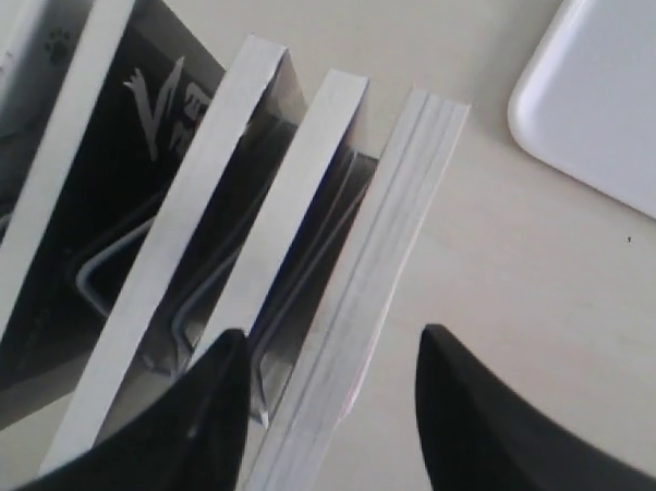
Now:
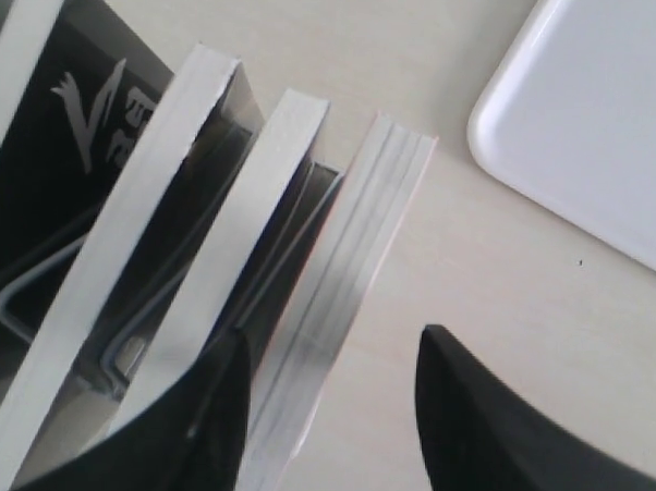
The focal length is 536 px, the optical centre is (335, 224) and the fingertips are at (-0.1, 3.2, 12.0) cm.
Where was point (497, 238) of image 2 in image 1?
[541, 219]
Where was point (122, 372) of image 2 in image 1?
[190, 343]
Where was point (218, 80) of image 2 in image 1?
[268, 64]
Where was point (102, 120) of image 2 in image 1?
[165, 113]
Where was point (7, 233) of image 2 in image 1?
[88, 214]
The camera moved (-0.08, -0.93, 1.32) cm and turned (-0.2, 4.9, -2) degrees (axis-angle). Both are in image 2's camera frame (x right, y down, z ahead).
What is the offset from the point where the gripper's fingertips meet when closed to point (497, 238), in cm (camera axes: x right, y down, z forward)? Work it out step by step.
Match in image 1: (541, 219)
Lens distortion: small
Corrected for the turn = (541, 219) rotated by (0.2, -4.9, 2) degrees = (490, 223)
Shift in y = 223 - 238 = -15 px
Pixels from centre = 223 - 224 = -1 px
Depth = (focal length × move down - pixels from centre × move ahead) / shift = (536 × (-0.93) - (-1) × 1.32) / (-15) = (-498.48 - (-1.32)) / (-15) = -497.16 / (-15) = 33.1 cm
Right of the camera = (x - centre x) × depth / focal length = (497 - 335) × 33.1 / 536 = 10.0 cm
Down from the camera = (y - centre y) × depth / focal length = (238 - 224) × 33.1 / 536 = 0.9 cm
From the fingertips = (right, down, depth) - fingertips = (10.0, 0.9, 33.1) - (-0.1, 3.2, 12.0) = (10.1, -2.3, 21.1) cm
Between the fingers? no
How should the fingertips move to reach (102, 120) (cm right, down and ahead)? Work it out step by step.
Match in image 1: (165, 113)
Lens distortion: small
Corrected for the turn = (165, 113) rotated by (0.2, -4.9, 2) degrees = (117, 101)
Shift in y = 101 - 120 = -19 px
Pixels from centre = 101 - 224 = -123 px
Depth = (focal length × move down - pixels from centre × move ahead) / shift = (536 × (-0.93) - (-123) × 1.32) / (-19) = (-498.48 - (-162.36)) / (-19) = -336.12 / (-19) = 17.7 cm
Right of the camera = (x - centre x) × depth / focal length = (102 - 335) × 17.7 / 536 = -7.7 cm
Down from the camera = (y - centre y) × depth / focal length = (120 - 224) × 17.7 / 536 = -3.4 cm
From the fingertips = (right, down, depth) - fingertips = (-7.7, -3.4, 17.7) - (-0.1, 3.2, 12.0) = (-7.6, -6.6, 5.7) cm
Between the fingers? no
